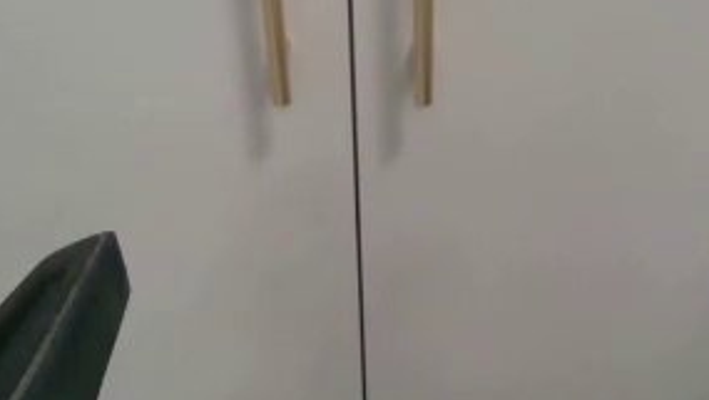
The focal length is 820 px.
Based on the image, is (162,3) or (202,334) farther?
(202,334)

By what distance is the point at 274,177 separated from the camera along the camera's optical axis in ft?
1.627

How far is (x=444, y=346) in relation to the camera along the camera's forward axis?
55.5cm

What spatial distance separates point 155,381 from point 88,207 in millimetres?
146

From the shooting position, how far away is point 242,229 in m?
0.513

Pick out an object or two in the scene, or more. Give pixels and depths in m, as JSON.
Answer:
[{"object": "double doors", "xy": [623, 207], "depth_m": 0.498}]

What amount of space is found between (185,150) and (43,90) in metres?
0.086

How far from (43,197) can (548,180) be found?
0.312m

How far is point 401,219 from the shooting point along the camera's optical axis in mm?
507

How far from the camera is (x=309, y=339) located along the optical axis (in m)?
0.554

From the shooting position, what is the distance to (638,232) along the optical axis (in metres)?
0.506

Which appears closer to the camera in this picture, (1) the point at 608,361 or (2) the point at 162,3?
(2) the point at 162,3

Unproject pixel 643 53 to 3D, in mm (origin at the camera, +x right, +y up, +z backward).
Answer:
(159, 80, -453)

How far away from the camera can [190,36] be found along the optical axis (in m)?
0.456

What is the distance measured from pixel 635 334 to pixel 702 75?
0.603 feet

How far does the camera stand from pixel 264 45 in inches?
18.02

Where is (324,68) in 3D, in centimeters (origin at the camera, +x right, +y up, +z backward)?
(-1.7, 7.2, -46.2)

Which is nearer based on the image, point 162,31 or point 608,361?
point 162,31
